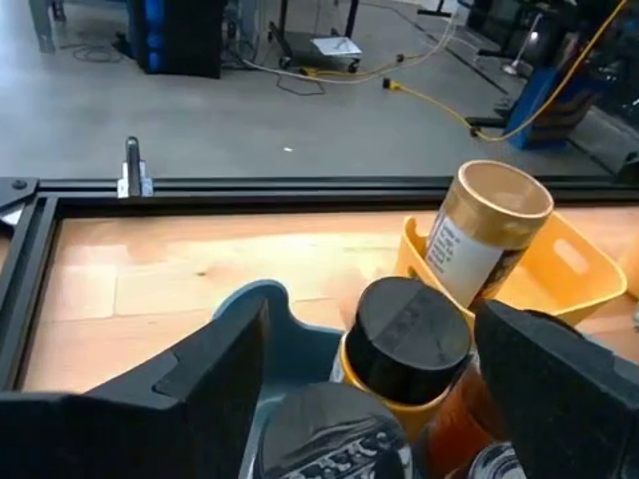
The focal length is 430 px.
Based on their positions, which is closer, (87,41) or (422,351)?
(422,351)

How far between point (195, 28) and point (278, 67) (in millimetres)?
734

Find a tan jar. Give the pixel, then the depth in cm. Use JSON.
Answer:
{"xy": [487, 229], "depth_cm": 24.8}

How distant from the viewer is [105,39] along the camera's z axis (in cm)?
288.4

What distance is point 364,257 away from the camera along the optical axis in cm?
35.9

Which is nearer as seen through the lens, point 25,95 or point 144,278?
point 144,278

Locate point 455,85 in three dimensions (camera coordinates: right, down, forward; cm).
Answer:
(111.5, -125.5, 352.0)

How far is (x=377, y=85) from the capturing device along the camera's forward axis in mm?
3161

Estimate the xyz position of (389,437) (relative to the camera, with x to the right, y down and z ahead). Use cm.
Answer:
(2.1, 5.8, 12.6)

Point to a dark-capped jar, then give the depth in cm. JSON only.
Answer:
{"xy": [406, 335], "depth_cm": 15.9}

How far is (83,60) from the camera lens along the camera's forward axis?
2583mm

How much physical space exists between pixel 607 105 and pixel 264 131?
9.236 ft

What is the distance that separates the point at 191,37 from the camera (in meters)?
2.51

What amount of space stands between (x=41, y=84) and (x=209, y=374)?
109.02 inches

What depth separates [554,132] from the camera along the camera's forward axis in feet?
9.65

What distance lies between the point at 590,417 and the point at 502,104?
12.405 ft

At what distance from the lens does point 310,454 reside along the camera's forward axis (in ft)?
0.39

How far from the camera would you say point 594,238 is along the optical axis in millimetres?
455

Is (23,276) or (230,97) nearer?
(23,276)
